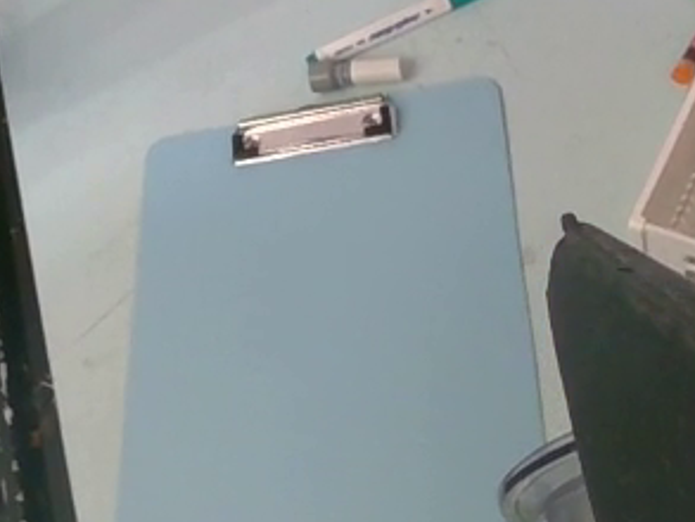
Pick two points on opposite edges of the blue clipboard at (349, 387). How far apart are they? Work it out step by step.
Physical span ≈ 21.6 cm
Opposite edges: (129, 387), (537, 387)
Span in pixels = 537 − 129 = 408 px
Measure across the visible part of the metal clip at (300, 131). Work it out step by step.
Physical span ≈ 9.7 cm
Opposite edges: (233, 144), (391, 114)
Span in pixels = √((391 − 233)² + (144 − 114)²) = 161 px
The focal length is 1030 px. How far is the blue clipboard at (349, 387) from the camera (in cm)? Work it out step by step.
Depth = focal length × physical span ÷ span in pixels = 1030 × 21.6 ÷ 408 = 54.5 cm
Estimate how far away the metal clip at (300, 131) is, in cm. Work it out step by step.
Depth = focal length × physical span ÷ span in pixels = 1030 × 9.7 ÷ 161 = 62.1 cm
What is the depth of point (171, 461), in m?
0.527
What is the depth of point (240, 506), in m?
0.501
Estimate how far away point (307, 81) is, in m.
0.628
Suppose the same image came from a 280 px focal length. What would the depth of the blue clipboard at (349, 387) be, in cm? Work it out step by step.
Depth = focal length × physical span ÷ span in pixels = 280 × 21.6 ÷ 408 = 14.8 cm
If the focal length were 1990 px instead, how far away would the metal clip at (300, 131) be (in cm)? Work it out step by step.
Depth = focal length × physical span ÷ span in pixels = 1990 × 9.7 ÷ 161 = 119.9 cm
